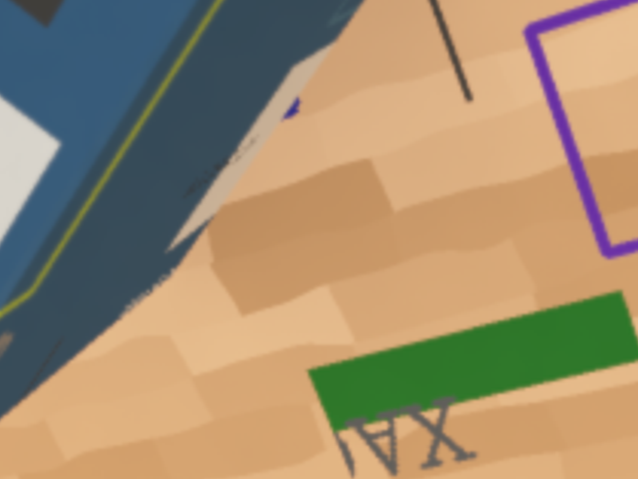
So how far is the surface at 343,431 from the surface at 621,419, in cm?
Roughly 5 cm in a straight line.

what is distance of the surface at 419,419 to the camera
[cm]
Roughly 22 cm from the viewpoint.

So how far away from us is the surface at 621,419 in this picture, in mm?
About 207 mm from the camera.

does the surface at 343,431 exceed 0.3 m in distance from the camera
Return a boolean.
False

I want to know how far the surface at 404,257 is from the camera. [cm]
It's roughly 21 cm from the lens.

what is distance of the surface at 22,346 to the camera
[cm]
Approximately 16 cm.

